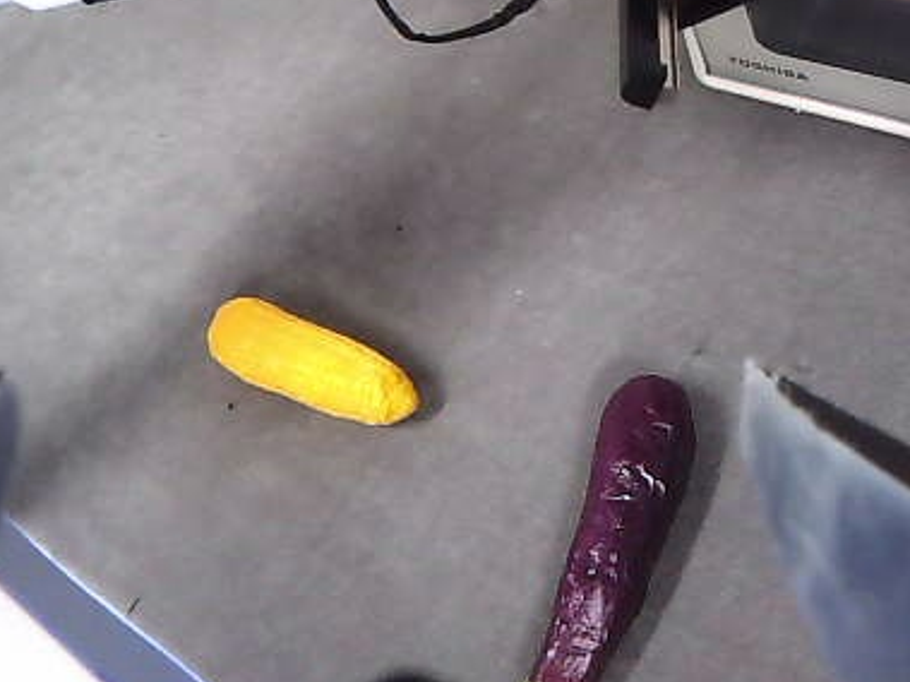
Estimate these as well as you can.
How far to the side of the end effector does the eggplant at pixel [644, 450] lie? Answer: 4.3 inches right
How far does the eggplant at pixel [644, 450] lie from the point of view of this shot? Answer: 18.4 inches
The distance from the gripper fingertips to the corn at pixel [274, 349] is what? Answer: 17.5 inches
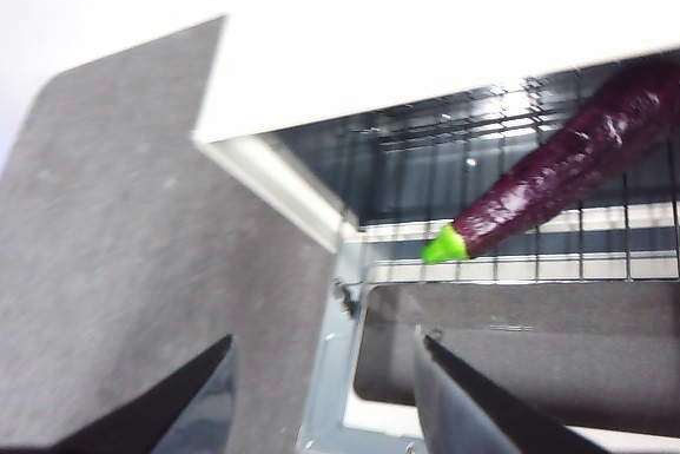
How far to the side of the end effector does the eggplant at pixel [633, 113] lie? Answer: 6.1 inches right
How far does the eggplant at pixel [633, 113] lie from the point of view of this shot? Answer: 10.6 inches
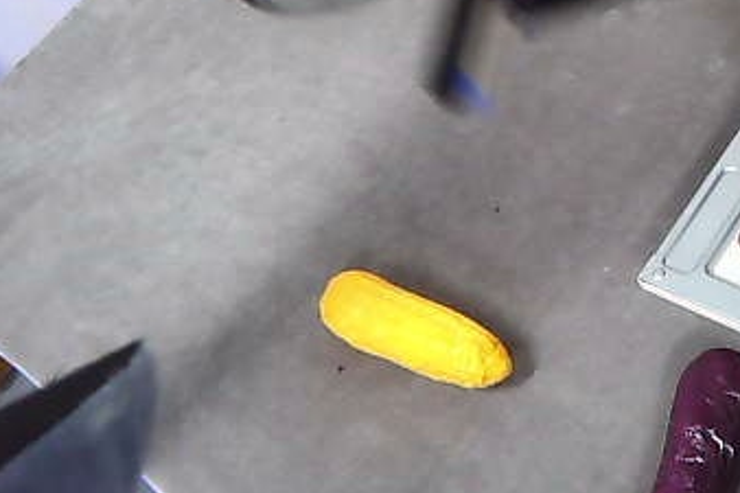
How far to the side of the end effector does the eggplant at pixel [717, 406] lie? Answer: 4.1 inches right
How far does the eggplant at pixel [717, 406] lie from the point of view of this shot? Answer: 18.6 inches
